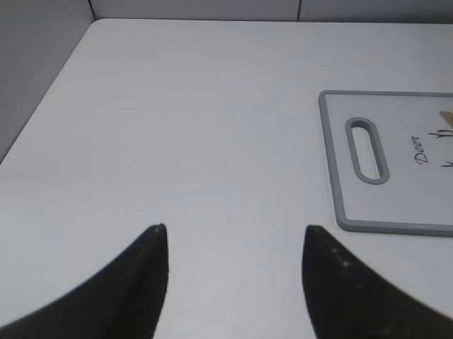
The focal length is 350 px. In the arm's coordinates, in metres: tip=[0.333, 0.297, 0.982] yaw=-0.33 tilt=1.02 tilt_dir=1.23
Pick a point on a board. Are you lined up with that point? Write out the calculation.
Board: at (340, 205)
Spot straight below the gripper: below the image
Error right in the image ≈ 0.127 m
Error up in the image ≈ 0.152 m
Image right, in the arm's axes = (cos(yaw), sin(yaw)) = (cos(-0.33), sin(-0.33)) = (0.946, -0.324)
Image up, in the arm's axes = (-sin(yaw), cos(yaw)) = (0.324, 0.946)
Move = error right * image right + error up * image up = 0.127 * (0.946, -0.324) + 0.152 * (0.324, 0.946) = (0.169, 0.103) m
New position = tip + move = (0.333, 0.297) + (0.169, 0.103) = (0.502, 0.400) m
Distance to move = sqrt(0.169^2 + 0.103^2) = 0.198 m
Lined up (within 0.02 m)? 0.198 >= 0.02, so no
